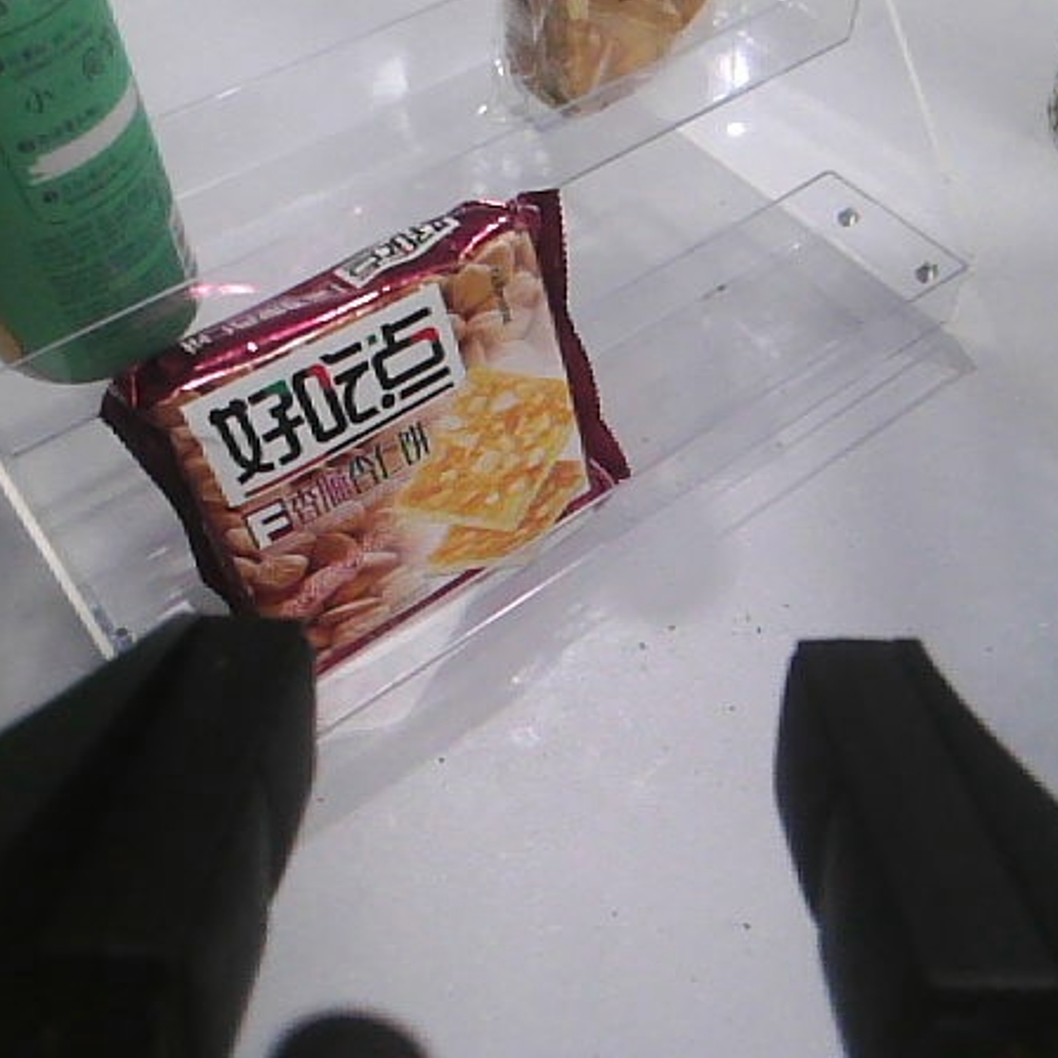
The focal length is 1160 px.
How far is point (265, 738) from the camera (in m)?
0.09
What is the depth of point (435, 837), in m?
0.36
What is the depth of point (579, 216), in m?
0.54
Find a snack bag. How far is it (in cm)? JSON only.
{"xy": [376, 438], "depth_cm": 34.2}
